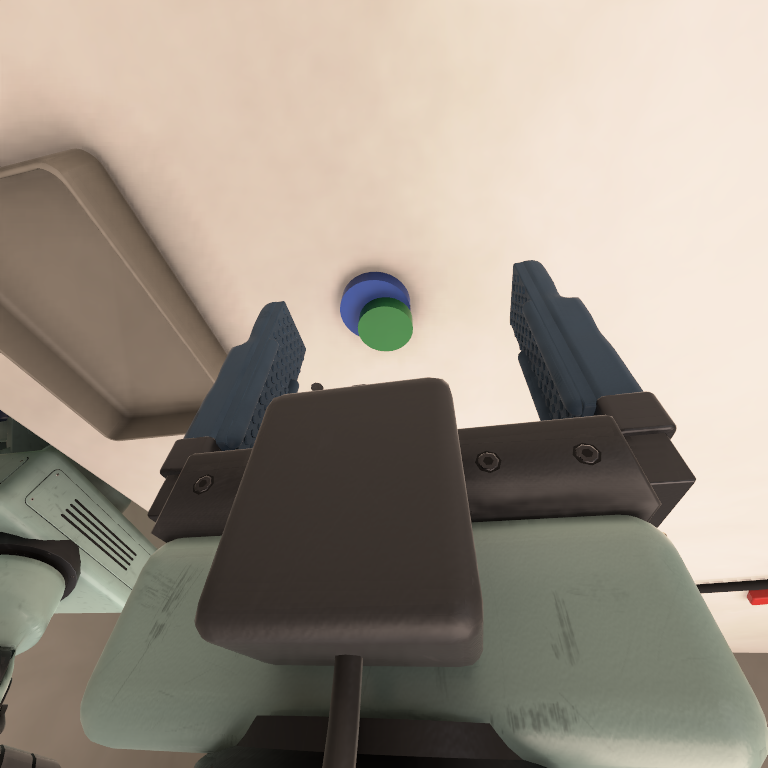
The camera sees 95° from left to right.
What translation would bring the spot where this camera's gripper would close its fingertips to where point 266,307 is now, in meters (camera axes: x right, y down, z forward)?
(-0.056, 0.000, -0.005)

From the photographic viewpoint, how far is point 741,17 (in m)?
0.157

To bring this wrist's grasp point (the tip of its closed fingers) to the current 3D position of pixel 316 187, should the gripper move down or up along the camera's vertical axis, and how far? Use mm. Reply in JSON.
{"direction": "up", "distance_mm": 86}

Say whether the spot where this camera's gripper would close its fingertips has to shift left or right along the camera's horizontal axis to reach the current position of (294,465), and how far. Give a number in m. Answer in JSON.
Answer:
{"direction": "left", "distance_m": 0.019}

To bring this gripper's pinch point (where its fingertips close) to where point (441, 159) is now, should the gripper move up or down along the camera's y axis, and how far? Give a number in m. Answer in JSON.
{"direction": "up", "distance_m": 0.095}

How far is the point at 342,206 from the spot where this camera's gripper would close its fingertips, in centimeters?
10.7

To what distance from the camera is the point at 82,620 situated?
5.271 feet

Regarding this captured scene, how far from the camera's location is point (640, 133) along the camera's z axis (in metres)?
0.188

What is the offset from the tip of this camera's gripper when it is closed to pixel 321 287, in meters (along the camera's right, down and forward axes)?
(-0.053, -0.039, 0.105)

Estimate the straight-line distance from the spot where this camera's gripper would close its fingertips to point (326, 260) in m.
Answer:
0.115

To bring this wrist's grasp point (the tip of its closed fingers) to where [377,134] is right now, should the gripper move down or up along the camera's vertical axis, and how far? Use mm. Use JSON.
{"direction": "up", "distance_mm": 104}

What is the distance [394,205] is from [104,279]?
21.8 centimetres

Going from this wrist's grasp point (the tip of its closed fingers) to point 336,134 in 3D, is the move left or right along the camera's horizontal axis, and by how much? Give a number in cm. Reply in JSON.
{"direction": "left", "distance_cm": 3.2}

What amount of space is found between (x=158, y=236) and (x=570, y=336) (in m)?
0.260

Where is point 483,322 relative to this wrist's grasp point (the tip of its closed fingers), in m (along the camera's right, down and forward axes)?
(0.072, -0.016, 0.122)

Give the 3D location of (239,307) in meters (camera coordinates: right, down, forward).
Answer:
(-0.113, -0.060, 0.274)

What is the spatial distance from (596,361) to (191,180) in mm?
239

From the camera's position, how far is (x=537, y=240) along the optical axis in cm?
23.0

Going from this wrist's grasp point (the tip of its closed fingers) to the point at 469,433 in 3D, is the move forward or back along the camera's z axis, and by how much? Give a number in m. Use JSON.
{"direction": "back", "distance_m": 0.082}

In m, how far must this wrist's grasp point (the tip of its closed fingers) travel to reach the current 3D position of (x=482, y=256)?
0.117
